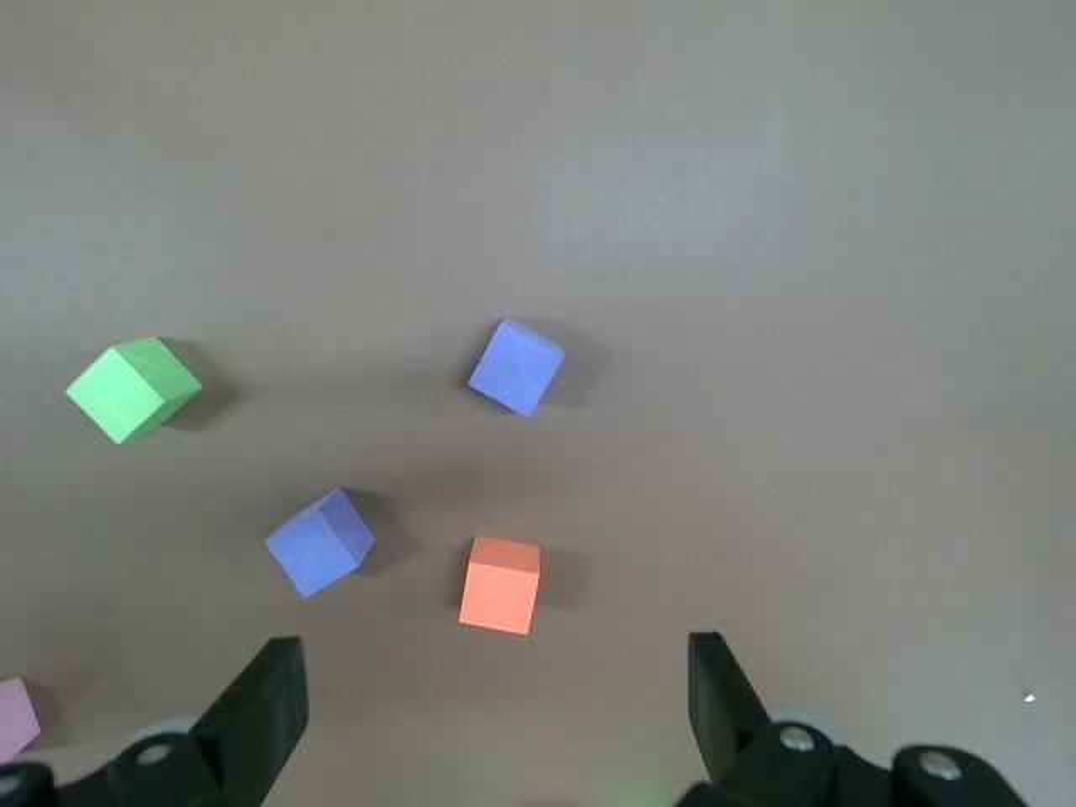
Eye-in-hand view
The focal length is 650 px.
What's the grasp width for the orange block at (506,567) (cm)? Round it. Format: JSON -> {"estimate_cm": 6}
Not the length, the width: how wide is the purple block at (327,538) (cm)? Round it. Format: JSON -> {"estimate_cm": 7}
